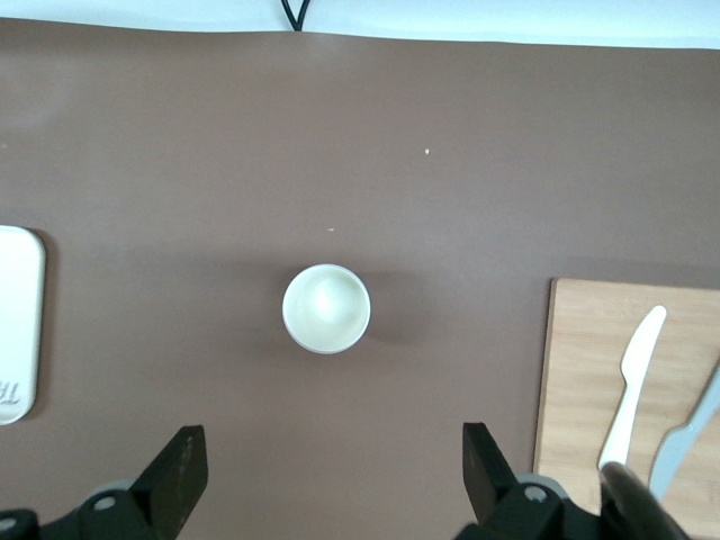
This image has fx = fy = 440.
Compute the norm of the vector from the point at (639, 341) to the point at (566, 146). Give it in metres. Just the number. 0.203
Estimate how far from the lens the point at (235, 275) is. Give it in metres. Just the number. 0.465
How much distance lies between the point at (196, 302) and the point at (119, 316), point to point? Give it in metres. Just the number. 0.090
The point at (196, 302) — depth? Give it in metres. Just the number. 0.469
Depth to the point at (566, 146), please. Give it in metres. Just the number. 0.431
